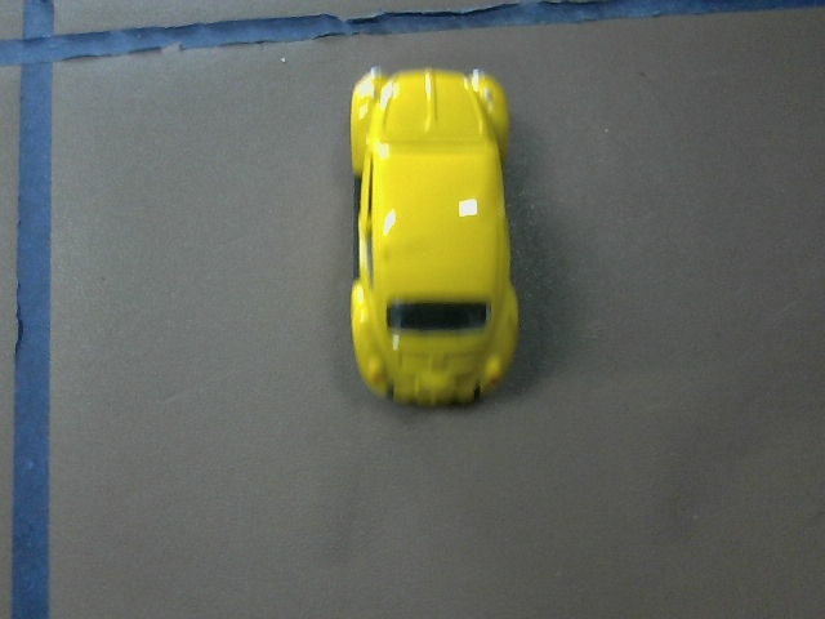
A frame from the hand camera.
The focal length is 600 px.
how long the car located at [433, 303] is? around 9.5 centimetres
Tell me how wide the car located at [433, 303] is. around 4.1 centimetres
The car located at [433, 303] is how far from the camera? around 15.3 centimetres
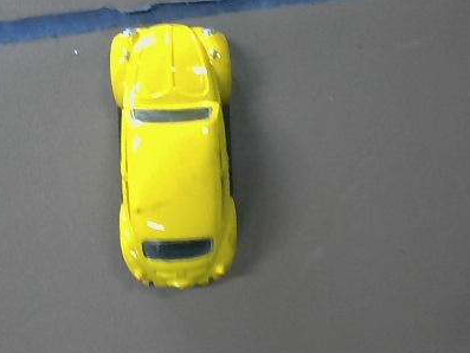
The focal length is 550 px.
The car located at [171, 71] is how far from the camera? around 20.9 centimetres
